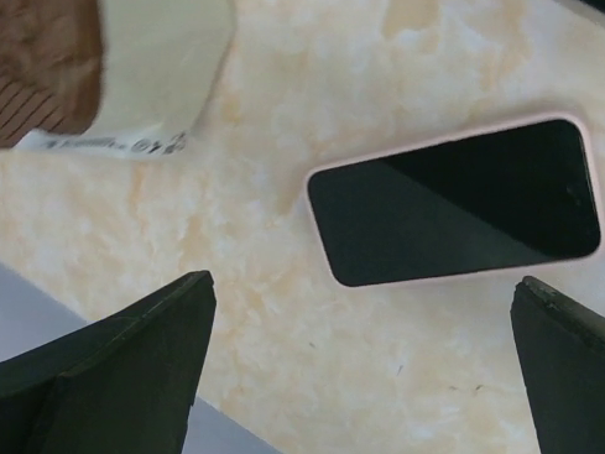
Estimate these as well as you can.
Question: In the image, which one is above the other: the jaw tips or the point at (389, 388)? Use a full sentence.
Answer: In the image, the jaw tips are above the point at (389, 388).

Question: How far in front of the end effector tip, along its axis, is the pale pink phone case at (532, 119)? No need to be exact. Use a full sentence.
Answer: Ignoring sideways offset, the pale pink phone case at (532, 119) is ahead of the fingertips along the approach axis by 0.11 meters.

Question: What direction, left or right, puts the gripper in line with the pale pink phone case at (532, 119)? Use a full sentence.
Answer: For alignment with the pale pink phone case at (532, 119), the direction of travel is right.

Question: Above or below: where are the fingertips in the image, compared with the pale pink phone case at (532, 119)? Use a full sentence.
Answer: The fingertips appear below the pale pink phone case at (532, 119) in the image.

